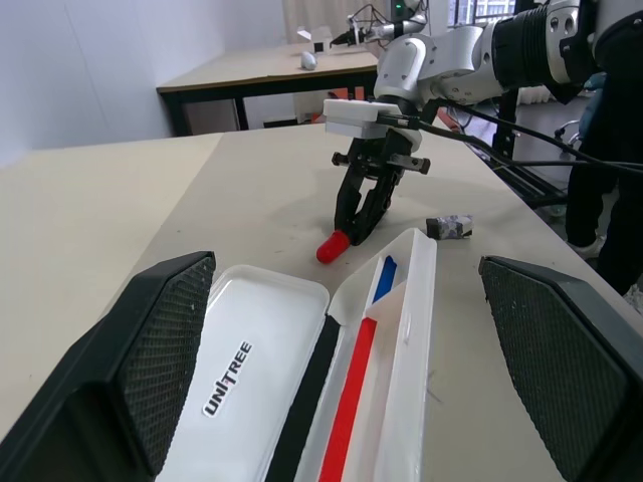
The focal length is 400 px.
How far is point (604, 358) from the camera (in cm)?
6.0
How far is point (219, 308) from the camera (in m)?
0.30
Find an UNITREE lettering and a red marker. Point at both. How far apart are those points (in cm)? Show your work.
UNITREE lettering: at (228, 381), depth ≈ 23.7 cm
Red marker: at (338, 243), depth ≈ 35.3 cm
Gap across the image ≈ 10.8 cm
Depth gap = 35.3 − 23.7 = 11.6 cm
Total distance = √(gap across the image² + depth gap²) = √(10.8² + 11.6²) = 15.8 cm
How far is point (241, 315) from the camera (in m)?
0.29
